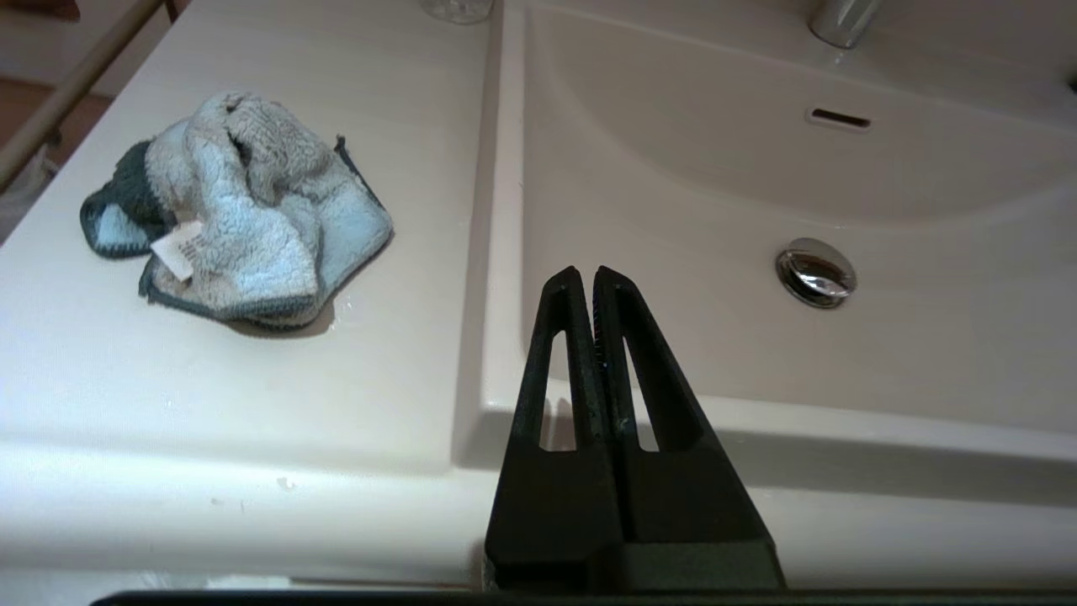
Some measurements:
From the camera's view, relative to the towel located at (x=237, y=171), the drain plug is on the right.
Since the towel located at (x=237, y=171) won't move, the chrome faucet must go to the left in the image to meet it.
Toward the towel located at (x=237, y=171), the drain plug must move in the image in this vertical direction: up.
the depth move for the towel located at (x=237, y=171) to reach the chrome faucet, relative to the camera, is farther
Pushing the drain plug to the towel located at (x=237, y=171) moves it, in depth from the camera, closer
